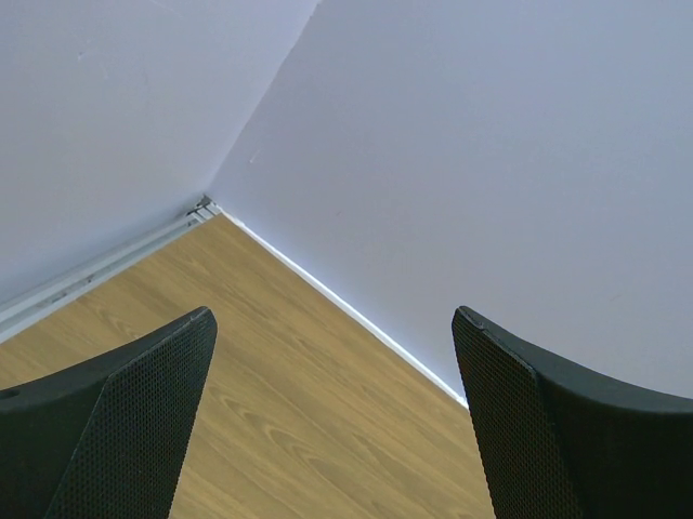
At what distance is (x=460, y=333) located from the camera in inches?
5.61

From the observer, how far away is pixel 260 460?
1.476 ft

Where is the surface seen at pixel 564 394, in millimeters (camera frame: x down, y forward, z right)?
(23, 75, 38)

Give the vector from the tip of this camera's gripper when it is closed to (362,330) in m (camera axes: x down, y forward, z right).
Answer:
(0.098, 0.608, 0.029)

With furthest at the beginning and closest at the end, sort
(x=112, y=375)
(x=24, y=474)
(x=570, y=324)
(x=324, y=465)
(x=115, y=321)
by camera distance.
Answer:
(x=570, y=324) > (x=324, y=465) > (x=115, y=321) > (x=112, y=375) > (x=24, y=474)

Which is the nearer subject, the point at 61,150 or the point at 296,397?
the point at 61,150

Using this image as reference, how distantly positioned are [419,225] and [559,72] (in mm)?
295

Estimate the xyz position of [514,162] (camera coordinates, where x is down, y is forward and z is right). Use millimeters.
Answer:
(-155, 640, 251)

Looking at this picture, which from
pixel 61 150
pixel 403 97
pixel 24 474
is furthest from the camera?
pixel 403 97

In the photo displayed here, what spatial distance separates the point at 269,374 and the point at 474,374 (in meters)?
0.453

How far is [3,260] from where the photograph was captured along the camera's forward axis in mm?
383

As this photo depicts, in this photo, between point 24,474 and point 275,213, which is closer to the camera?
point 24,474

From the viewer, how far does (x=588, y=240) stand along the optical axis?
0.661 meters

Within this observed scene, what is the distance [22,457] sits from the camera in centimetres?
6.3

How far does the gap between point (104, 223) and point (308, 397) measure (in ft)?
1.095

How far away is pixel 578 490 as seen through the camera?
0.070 meters

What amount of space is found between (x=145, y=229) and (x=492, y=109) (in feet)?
1.758

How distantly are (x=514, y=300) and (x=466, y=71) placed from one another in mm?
377

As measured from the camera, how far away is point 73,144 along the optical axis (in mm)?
360

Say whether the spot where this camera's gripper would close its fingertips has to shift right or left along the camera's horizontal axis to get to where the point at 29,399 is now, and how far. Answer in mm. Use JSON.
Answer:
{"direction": "left", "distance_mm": 48}

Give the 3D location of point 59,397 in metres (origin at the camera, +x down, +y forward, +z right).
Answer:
(0.023, 0.073, -0.050)

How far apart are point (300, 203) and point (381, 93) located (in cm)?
22.8

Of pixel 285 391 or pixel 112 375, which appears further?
pixel 285 391

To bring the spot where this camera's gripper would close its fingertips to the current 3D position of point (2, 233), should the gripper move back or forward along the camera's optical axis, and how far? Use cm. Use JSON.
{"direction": "forward", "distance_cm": 20.8}

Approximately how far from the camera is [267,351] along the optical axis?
0.572 meters

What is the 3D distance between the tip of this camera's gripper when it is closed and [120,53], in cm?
31.7

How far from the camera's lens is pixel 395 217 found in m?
0.715
